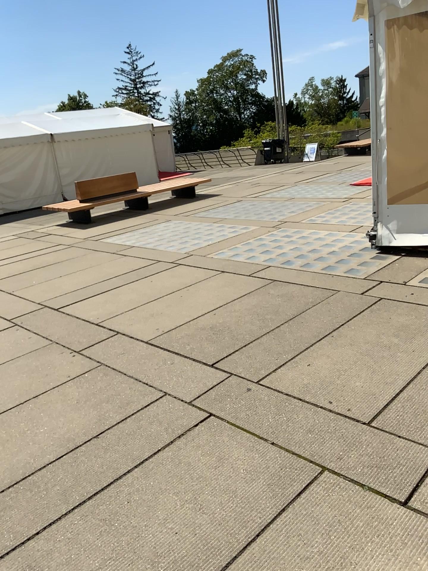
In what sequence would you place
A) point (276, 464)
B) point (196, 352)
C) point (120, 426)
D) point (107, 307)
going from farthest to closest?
point (107, 307), point (196, 352), point (120, 426), point (276, 464)

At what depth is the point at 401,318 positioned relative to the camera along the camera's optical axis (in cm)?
361

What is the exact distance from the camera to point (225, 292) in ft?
15.5

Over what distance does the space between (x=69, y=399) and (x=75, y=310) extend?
5.89 ft

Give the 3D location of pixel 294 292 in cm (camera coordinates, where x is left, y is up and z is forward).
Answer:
(-76, -12, 448)

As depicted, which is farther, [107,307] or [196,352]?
[107,307]

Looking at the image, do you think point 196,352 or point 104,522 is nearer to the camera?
point 104,522

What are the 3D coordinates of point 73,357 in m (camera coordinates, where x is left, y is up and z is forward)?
(1.08, -0.60, 3.70)

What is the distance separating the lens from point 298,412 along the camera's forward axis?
2.63m

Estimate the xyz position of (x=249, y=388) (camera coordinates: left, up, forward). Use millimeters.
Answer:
(-226, -670, 2936)

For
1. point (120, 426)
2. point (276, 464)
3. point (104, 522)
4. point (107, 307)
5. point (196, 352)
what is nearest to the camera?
point (104, 522)

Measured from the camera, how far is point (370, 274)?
15.4ft

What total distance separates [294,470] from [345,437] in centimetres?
35

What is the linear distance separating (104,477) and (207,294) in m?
2.58

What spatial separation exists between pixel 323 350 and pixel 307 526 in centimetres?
154

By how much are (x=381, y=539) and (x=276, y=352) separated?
64.0 inches

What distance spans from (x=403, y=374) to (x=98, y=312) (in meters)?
2.87

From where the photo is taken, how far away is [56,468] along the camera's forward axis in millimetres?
2412

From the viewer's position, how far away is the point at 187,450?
2.44 meters

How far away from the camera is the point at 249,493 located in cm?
210

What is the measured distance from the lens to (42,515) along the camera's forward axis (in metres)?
2.12

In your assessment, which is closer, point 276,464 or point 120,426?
point 276,464

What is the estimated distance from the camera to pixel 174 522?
1.99 metres
